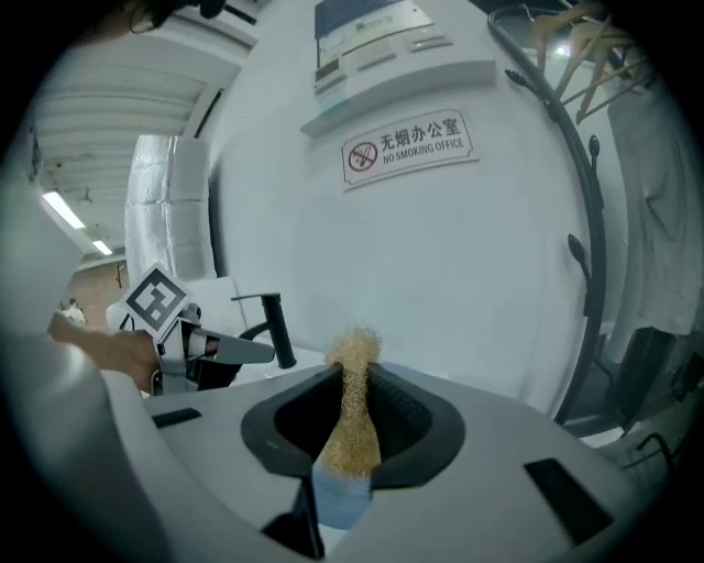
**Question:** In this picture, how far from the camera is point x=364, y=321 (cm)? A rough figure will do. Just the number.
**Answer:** 35

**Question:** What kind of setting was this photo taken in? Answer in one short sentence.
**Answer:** It was taken indoors, in a room with a white wall and a no-smoking office sign.

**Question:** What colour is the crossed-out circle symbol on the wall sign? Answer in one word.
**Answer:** Red

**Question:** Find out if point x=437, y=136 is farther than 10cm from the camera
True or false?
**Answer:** true

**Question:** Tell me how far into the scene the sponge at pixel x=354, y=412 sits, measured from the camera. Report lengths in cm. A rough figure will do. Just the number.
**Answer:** 9

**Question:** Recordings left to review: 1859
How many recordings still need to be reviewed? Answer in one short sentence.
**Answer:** There are 1859 recordings left to review.

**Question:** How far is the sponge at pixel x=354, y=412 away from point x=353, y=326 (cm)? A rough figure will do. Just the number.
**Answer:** 27

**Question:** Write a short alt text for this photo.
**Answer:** Gripper holding a rough, fibrous tan object

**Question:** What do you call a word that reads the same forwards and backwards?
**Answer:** A palindrome

